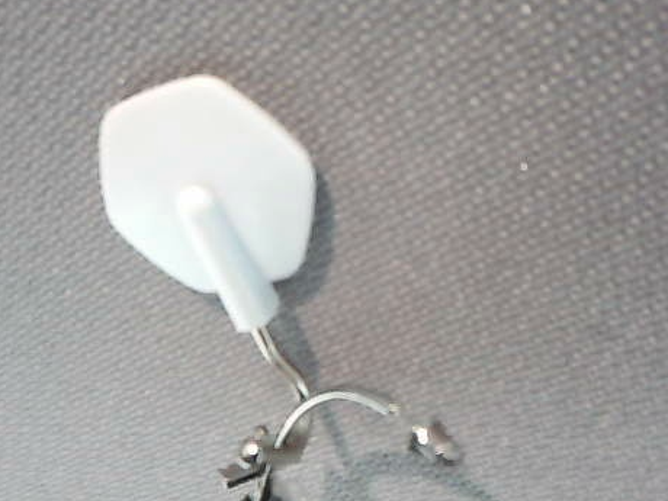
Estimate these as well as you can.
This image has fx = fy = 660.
Prompt: What depth does the camera see the surface at <206, 246> at?
Options: 6.2 cm | 4.1 cm | 2.7 cm | 9.4 cm
Response: 9.4 cm

Prompt: What distance is the surface at <495, 280> from the camera at?
Options: 3.1 cm | 6.4 cm | 9.1 cm | 4.5 cm
Response: 9.1 cm

Prompt: From the camera, how far is the surface at <556, 138>?
Options: 7.9 cm | 4.2 cm
Response: 7.9 cm

Prompt: Give me the depth of the surface at <639, 408>.
Options: 1.6 cm | 2.9 cm | 9.6 cm | 5.3 cm
Response: 9.6 cm

